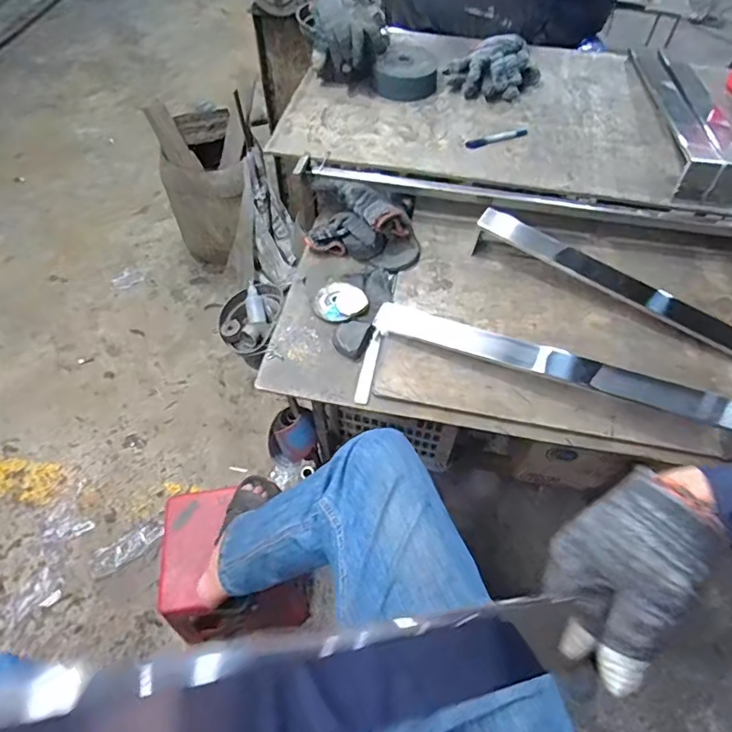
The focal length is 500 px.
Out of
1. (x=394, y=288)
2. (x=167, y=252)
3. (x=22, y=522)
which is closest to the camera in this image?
(x=394, y=288)

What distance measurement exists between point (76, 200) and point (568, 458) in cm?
204.1

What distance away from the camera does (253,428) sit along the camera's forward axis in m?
1.454

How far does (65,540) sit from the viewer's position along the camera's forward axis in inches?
49.24

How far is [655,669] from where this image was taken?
108.9cm

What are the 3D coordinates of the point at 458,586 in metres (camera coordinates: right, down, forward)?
(0.098, 0.233, 0.523)

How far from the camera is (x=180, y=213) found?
63.68 inches

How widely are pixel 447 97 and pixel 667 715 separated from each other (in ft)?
4.615

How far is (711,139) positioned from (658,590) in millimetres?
941

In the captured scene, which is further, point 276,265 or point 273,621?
point 276,265

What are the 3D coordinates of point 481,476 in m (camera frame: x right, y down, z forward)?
(0.302, 0.288, 1.283)

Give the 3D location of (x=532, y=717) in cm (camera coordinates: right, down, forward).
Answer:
(14.7, 30.9, 43.5)

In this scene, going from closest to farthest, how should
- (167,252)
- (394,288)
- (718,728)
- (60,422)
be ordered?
(394,288), (718,728), (60,422), (167,252)

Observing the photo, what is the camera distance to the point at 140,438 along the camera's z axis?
142.8 cm

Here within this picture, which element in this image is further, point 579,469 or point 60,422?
point 60,422

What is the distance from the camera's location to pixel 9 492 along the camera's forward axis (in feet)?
4.409

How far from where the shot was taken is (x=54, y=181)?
6.819ft

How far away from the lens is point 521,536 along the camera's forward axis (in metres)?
1.246

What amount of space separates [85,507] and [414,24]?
1569mm

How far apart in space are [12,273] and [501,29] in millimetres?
1789

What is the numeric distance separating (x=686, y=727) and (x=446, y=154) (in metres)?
1.280

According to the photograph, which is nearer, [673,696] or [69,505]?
[673,696]

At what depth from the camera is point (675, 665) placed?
1070mm
